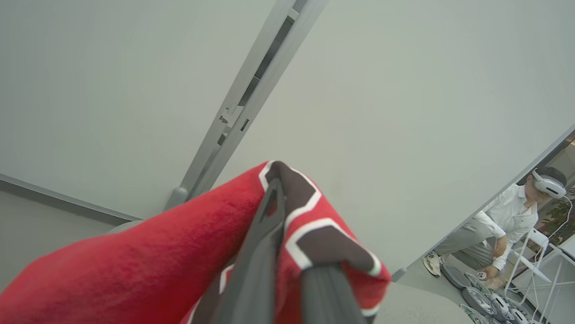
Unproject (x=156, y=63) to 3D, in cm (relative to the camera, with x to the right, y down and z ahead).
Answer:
(-27.5, -20.7, 50.4)

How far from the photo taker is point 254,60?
1.777ft

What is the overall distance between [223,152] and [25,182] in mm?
514

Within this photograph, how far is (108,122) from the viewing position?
54.4 centimetres

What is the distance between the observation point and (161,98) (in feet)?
1.78

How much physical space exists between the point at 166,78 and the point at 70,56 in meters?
0.19

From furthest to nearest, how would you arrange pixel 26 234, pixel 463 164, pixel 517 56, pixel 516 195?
1. pixel 516 195
2. pixel 463 164
3. pixel 517 56
4. pixel 26 234

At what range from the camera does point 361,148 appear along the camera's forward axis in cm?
71.1

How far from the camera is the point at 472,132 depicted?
2.466 ft

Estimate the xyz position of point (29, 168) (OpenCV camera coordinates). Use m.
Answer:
(-0.642, 0.017, 0.560)

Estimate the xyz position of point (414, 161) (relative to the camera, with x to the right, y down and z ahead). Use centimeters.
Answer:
(39.2, -0.3, 77.2)

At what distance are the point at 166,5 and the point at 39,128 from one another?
40.8 centimetres

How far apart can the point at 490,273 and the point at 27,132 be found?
108.21 inches

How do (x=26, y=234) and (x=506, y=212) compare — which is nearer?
(x=26, y=234)

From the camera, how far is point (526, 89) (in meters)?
0.70

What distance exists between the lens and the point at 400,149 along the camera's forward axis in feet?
2.42

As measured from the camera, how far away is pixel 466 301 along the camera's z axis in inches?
72.27

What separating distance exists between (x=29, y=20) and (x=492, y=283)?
10.459 feet

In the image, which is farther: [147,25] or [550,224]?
[550,224]

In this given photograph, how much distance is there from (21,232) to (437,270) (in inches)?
92.37

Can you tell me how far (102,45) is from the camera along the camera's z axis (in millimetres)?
465

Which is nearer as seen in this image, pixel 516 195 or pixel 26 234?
pixel 26 234

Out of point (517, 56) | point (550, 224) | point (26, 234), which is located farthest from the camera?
point (550, 224)
